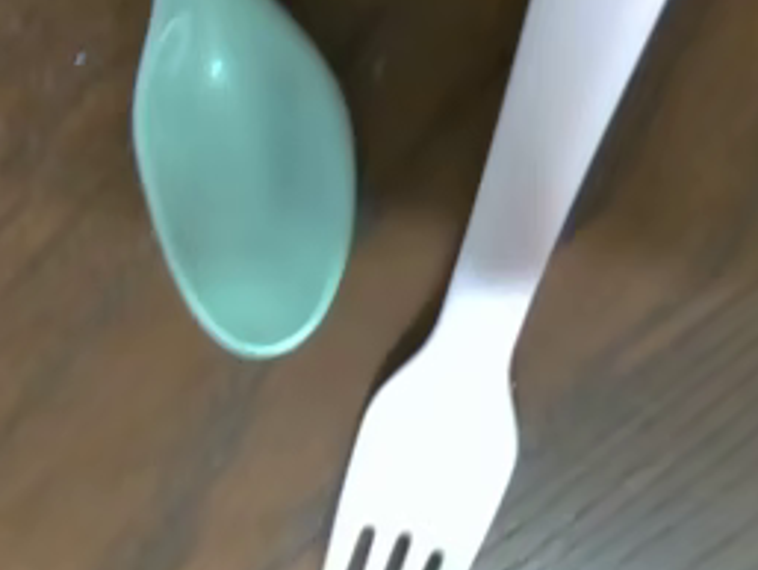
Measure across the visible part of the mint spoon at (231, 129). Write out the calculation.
Physical size ~ 3.3 cm
Edge pixels: (134, 129), (349, 129)
Size in pixels = 349 - 134 = 215 px
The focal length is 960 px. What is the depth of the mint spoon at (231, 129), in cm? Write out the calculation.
Depth = focal length * physical size / size in pixels = 960 * 3.3 / 215 = 14.7 cm
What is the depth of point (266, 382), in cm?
16.1
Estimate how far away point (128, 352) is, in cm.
16.2
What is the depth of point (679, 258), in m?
0.15
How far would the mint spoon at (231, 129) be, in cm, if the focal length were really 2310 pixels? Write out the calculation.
Depth = focal length * physical size / size in pixels = 2310 * 3.3 / 215 = 35.5 cm
